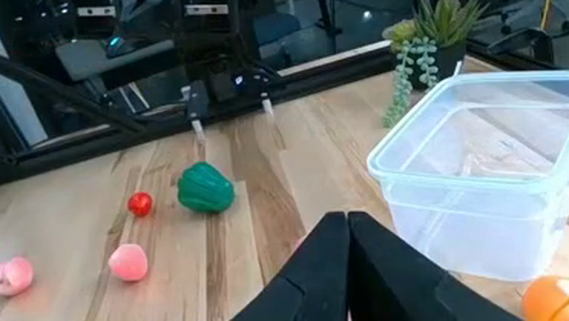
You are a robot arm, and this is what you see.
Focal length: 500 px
Input: Hit the red cherry at (138, 205) sideways toward the nearest side edge of the frame. Which way is that, left or right?
Output: left
Input: If an outpainting tool extended the scene outward past the red cherry at (138, 205), away from the orange toy fruit at (568, 306), which border would grow, left or right?
Output: left
